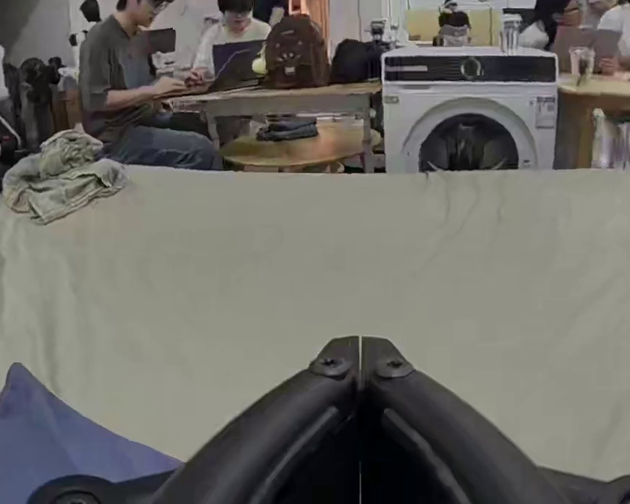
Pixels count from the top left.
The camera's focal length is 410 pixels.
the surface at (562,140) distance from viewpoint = 3.8 ft.
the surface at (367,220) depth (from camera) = 2.5 ft.
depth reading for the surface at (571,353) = 1.3 ft.
